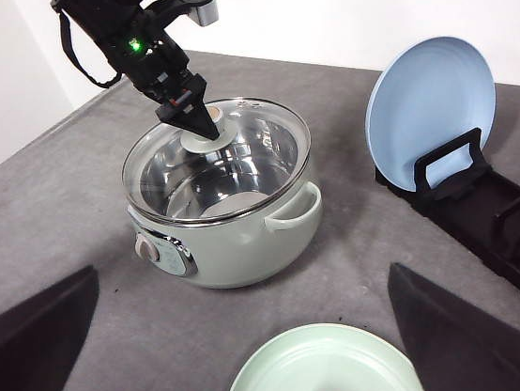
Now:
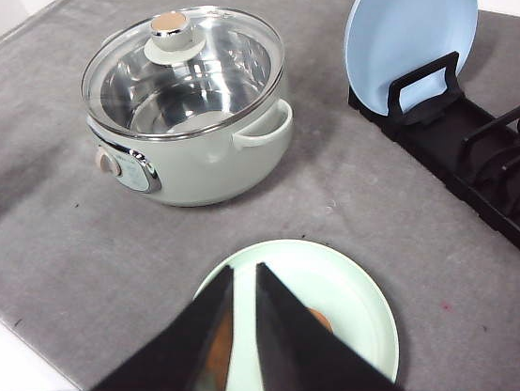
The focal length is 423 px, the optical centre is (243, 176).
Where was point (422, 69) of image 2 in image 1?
[446, 145]
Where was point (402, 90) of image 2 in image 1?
[427, 167]
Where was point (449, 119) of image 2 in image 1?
[478, 193]
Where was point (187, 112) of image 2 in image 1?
[219, 194]
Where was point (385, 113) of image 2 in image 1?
[413, 189]
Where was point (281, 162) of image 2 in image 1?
[312, 240]
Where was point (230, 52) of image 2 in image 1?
[258, 136]
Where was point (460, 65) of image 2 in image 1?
[483, 139]
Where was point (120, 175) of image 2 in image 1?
[158, 260]
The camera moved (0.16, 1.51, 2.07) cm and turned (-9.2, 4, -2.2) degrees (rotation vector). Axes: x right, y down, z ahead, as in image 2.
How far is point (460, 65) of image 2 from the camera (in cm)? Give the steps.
In image 1: (483, 139)
Lens distortion: small
Without the rotation = (483, 139) rotated by (9.2, -4, 2.2) degrees = (453, 80)
Parallax in y = 80 - 65 = 15 px
Pixels from centre = 80 - 176 = -96 px
Depth = (focal length · move down - pixels from centre · move ahead) / parallax = (423 · 1.51 - (-96) · 2.07) / 15 = (638.73 - (-198.72)) / 15 = 837.45 / 15 = 55.8 cm
